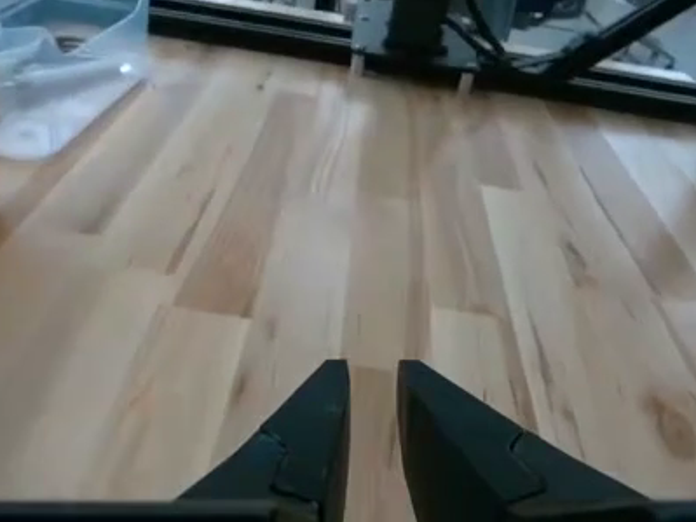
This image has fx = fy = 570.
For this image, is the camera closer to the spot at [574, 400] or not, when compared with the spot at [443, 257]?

yes

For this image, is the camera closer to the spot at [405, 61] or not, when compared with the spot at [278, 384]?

no

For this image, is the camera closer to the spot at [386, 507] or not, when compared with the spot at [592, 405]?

yes

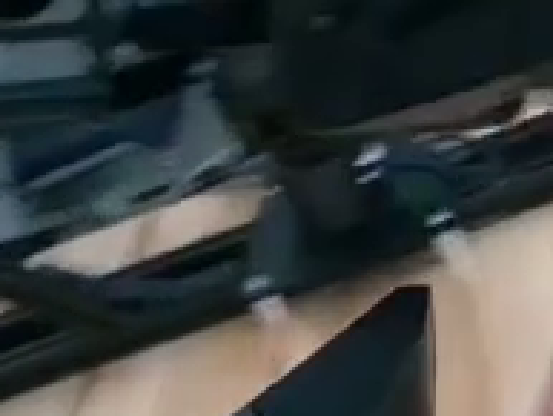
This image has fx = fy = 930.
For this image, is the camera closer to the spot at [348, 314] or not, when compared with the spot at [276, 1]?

no

